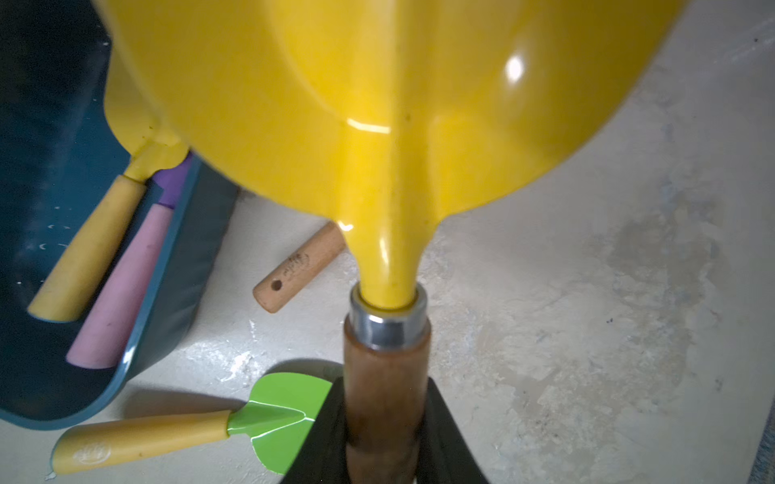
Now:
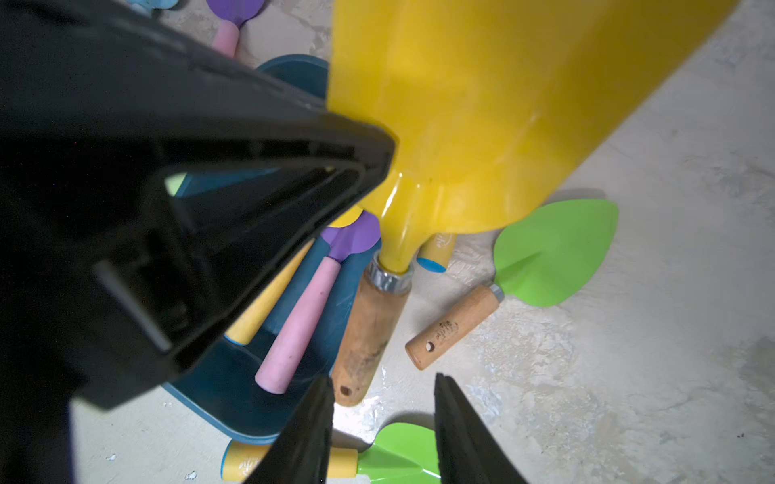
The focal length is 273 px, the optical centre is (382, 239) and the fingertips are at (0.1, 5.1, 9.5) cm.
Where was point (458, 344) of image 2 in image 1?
[322, 279]
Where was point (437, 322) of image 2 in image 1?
[289, 257]
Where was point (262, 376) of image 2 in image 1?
[73, 352]
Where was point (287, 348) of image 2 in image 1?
[104, 315]
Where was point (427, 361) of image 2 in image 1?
[276, 302]
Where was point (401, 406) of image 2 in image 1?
[276, 356]
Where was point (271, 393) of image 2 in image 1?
[87, 369]
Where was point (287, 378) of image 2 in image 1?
[109, 348]
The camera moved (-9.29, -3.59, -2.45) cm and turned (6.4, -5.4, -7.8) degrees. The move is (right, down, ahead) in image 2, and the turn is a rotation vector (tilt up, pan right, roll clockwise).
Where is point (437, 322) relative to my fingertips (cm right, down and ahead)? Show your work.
Same point in image 1: (289, 257)
Lens distortion: small
Without the rotation = (289, 257) rotated by (-6.4, 5.4, 7.8) degrees = (312, 276)
Shift in x = 312 - 437 = -125 px
Pixels from centre = 312 - 382 = -70 px
Depth = (focal length * move right - pixels from centre * move ahead) / shift = (273 * (-9.29) - (-70) * (-2.45)) / (-125) = (-2536.17 - 171.5) / (-125) = -2707.67 / (-125) = 21.7 cm
Right of the camera ~ 4.4 cm
Down from the camera ~ 6.1 cm
Offset = (right, down, depth) - fingertips = (4.4, 6.1, 21.7) - (0.1, 5.1, 9.5) = (4.3, 1.0, 12.2) cm
Between the fingers? no
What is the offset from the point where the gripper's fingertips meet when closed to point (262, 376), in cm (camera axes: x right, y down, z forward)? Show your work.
Same point in image 1: (73, 352)
Lens distortion: small
Without the rotation = (73, 352) rotated by (-6.4, 5.4, 7.8) degrees = (102, 336)
Shift in x = 102 - 262 = -160 px
Pixels from centre = 102 - 382 = -280 px
Depth = (focal length * move right - pixels from centre * move ahead) / shift = (273 * (-9.29) - (-280) * (-2.45)) / (-160) = (-2536.17 - 686) / (-160) = -3222.17 / (-160) = 20.1 cm
Right of the camera ~ -8.8 cm
Down from the camera ~ 9.5 cm
Offset = (right, down, depth) - fingertips = (-8.8, 9.5, 20.1) - (0.1, 5.1, 9.5) = (-8.9, 4.4, 10.6) cm
Between the fingers? no
